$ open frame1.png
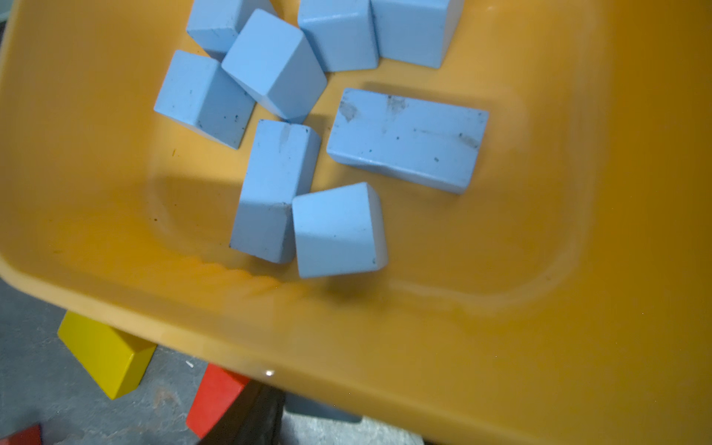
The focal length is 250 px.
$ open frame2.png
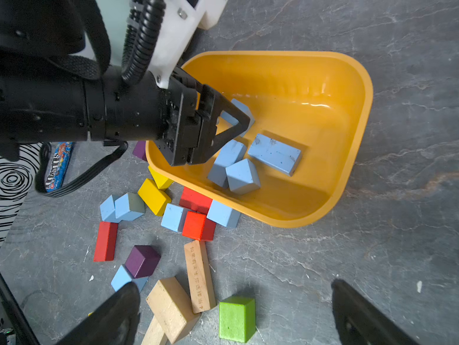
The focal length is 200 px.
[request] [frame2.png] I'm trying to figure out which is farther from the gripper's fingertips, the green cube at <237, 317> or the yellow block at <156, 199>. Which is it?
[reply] yellow block
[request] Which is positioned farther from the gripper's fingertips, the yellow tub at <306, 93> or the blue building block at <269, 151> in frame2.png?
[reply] yellow tub
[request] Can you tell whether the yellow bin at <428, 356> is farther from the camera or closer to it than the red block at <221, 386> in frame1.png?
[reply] closer
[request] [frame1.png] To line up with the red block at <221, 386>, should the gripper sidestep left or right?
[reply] left
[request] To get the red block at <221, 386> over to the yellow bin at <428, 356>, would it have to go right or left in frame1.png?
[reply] right
